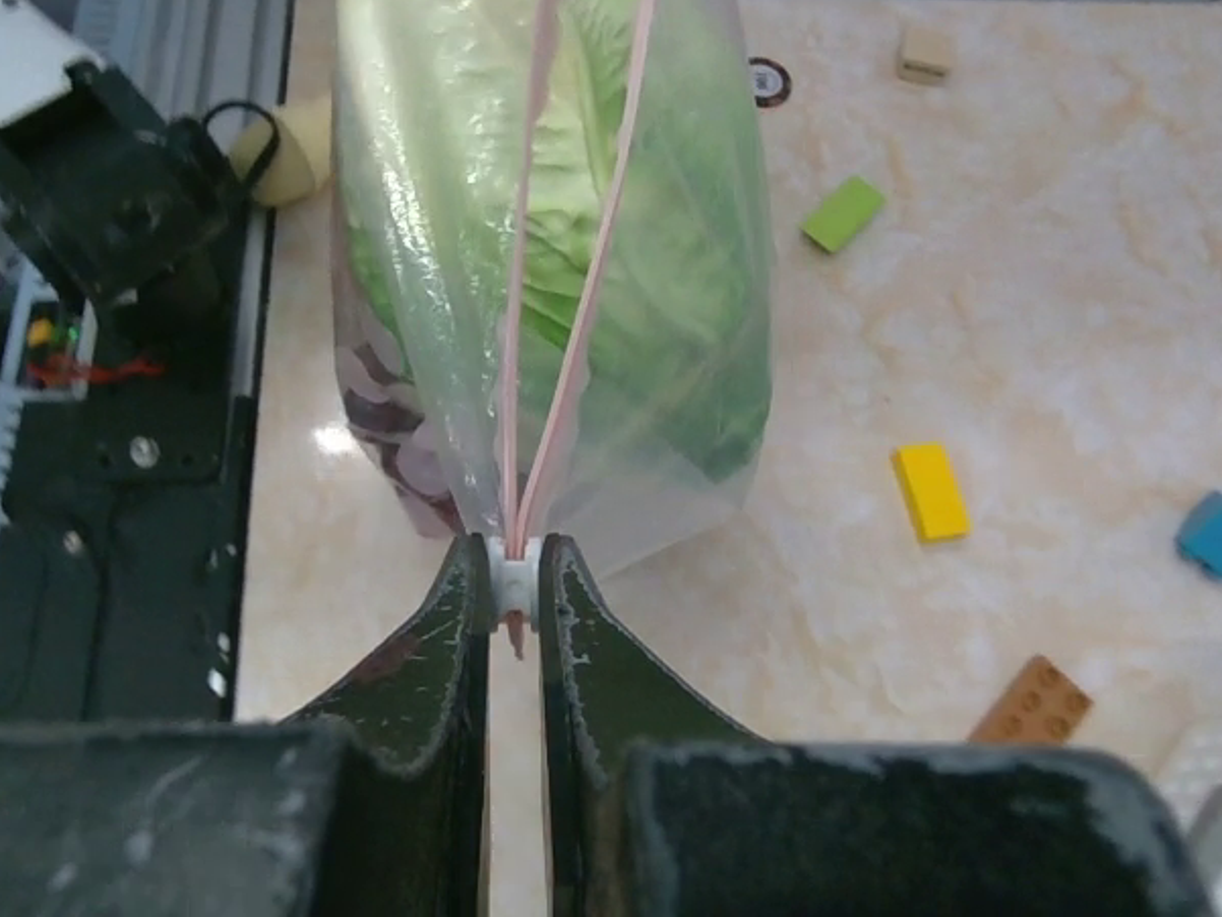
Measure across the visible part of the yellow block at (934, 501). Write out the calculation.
True size ≈ 4.9 cm
Edge pixels: (916, 447), (946, 537)
Apparent size = √((946 − 916)² + (537 − 447)²) = 95 px
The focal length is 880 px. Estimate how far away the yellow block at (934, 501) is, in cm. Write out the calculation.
Depth = focal length × true size ÷ apparent size = 880 × 4.9 ÷ 95 = 45.4 cm
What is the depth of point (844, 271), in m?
0.512
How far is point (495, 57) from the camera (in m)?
0.177
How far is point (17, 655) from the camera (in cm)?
39.8
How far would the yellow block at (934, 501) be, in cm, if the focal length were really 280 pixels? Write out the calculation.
Depth = focal length × true size ÷ apparent size = 280 × 4.9 ÷ 95 = 14.4 cm
